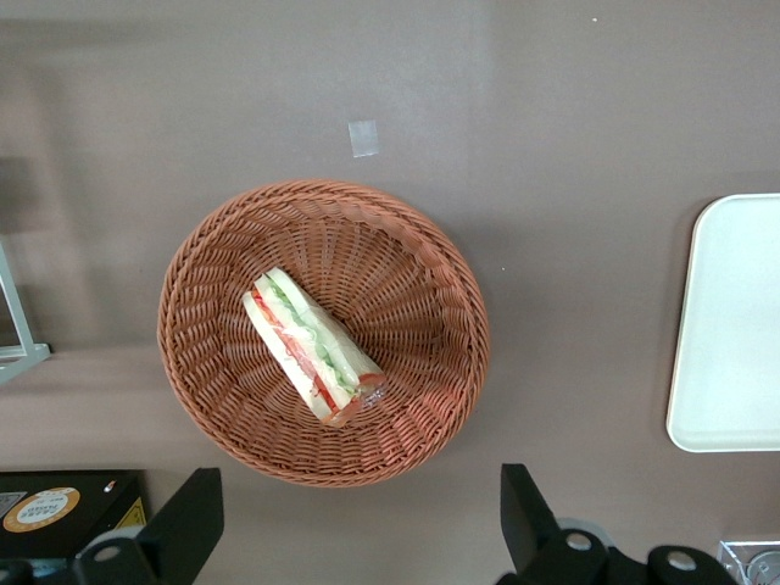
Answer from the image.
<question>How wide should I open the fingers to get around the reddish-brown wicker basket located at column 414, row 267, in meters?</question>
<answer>about 0.295 meters</answer>
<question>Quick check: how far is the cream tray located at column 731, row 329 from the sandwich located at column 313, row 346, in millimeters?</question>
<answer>about 405 millimeters</answer>
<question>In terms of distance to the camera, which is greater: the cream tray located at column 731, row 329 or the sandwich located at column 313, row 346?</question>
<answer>the cream tray</answer>
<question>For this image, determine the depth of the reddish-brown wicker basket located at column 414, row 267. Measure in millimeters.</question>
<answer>about 444 millimeters</answer>
